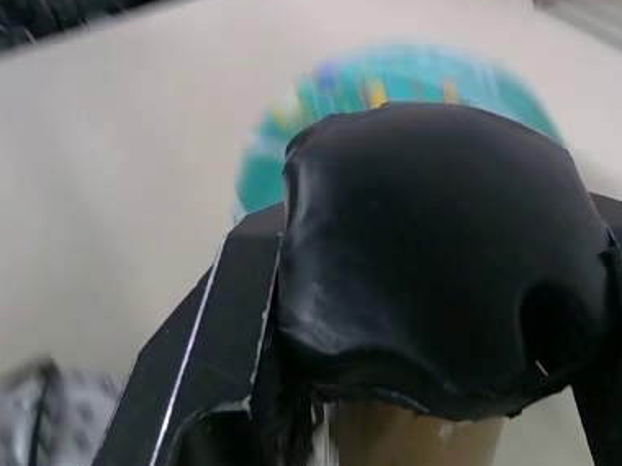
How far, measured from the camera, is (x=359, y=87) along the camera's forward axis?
27.6 centimetres

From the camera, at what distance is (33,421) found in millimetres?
278

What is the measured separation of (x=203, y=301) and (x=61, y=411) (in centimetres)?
24.9

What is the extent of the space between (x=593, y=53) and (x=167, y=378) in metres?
0.55

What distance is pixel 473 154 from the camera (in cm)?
7.0

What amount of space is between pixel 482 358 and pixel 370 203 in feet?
0.06

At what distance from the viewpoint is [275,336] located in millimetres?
65

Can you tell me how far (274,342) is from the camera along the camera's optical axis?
6.4cm

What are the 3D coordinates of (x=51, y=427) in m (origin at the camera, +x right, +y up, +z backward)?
(-0.106, -0.080, -0.281)

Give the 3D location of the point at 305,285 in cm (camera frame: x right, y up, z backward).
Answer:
(0.0, -0.5, -6.5)

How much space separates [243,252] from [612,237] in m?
0.04

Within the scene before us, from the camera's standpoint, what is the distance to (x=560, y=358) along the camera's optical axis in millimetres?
64

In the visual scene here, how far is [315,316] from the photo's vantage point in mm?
63

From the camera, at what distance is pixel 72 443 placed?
27.8 centimetres

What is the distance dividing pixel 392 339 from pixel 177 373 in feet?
0.07

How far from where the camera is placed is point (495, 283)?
0.06 meters

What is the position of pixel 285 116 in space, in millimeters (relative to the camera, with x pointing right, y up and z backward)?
(-12, 56, -303)
